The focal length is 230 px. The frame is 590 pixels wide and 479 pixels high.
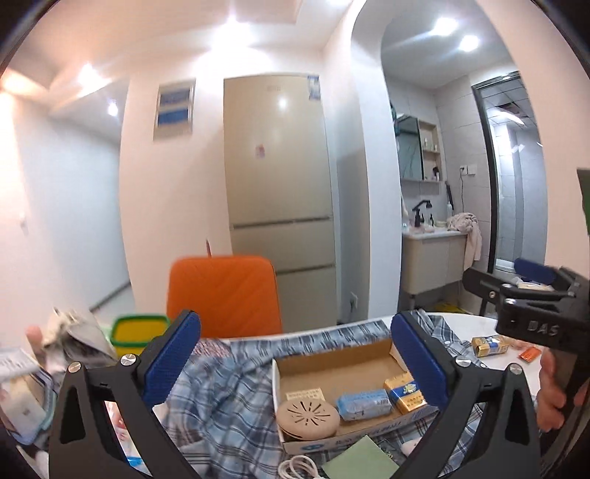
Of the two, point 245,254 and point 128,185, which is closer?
point 245,254

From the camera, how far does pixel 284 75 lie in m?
0.962

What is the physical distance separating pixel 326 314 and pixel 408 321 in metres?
1.166

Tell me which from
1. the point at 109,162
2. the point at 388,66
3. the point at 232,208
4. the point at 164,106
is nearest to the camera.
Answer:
the point at 232,208

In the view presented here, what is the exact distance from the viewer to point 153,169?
4.424 ft

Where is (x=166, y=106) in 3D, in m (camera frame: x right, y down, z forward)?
(-0.964, -1.059, 1.279)

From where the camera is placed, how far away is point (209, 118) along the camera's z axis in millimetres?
1371

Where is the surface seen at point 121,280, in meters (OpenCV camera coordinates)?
(-2.677, 0.540, 2.755)

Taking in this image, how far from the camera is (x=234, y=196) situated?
102.5cm

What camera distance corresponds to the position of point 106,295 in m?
2.299

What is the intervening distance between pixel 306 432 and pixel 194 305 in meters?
0.521

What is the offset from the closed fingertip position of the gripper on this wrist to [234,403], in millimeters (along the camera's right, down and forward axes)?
(-95, 216, 158)

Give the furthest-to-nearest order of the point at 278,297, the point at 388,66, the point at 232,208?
the point at 388,66, the point at 278,297, the point at 232,208

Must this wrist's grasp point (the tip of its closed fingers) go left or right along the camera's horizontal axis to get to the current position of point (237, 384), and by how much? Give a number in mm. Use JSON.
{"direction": "left", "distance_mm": 99}

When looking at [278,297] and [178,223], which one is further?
[178,223]

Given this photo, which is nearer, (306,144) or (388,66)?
(306,144)

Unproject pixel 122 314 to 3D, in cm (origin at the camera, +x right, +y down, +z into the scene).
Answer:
(-205.7, 82.6, 206.4)

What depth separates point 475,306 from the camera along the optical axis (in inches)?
60.97

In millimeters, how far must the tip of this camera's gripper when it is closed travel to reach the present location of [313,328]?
1157

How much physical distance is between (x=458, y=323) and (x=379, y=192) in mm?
951

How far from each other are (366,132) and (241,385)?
1.347 meters

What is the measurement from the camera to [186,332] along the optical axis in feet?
0.310

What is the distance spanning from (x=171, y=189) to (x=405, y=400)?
1.671m

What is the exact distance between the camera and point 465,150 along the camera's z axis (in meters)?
1.508

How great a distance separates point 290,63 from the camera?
1401mm

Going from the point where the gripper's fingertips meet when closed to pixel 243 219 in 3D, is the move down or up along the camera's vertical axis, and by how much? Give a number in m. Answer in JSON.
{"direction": "up", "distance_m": 0.160}

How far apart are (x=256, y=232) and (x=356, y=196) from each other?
70.6 centimetres
